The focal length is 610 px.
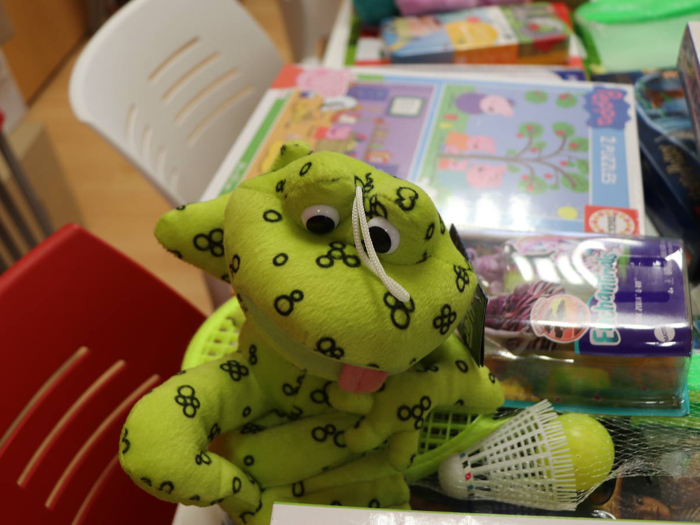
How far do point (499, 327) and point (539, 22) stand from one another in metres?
0.70

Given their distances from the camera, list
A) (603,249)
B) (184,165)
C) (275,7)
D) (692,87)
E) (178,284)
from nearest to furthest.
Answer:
(603,249)
(692,87)
(184,165)
(178,284)
(275,7)

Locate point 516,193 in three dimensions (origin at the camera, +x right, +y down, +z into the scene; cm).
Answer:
(19, -8, 70)

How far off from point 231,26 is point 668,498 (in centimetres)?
94

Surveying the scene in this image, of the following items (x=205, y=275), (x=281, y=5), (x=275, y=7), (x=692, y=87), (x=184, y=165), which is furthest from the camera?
(x=275, y=7)

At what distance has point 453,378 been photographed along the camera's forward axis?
0.41 metres

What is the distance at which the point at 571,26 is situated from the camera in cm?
103

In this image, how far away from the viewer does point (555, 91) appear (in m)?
0.85

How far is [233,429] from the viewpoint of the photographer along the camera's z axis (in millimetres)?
428

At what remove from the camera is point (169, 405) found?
370mm

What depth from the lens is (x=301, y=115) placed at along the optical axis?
848 millimetres

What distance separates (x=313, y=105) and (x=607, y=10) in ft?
1.74

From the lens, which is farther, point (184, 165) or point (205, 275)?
point (184, 165)

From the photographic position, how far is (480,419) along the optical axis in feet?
1.54

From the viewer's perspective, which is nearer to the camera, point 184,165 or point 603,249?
point 603,249

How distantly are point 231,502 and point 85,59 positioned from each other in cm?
65

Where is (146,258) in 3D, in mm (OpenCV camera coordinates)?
(-528, -10, 1589)

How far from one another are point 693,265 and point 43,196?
4.95 ft

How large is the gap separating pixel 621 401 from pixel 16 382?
1.72ft

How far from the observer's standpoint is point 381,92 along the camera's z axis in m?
0.87

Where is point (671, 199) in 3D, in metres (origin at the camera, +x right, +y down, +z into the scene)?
(0.35, -0.07, 0.65)

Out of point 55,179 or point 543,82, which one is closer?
point 543,82

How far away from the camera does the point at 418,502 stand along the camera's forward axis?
47cm
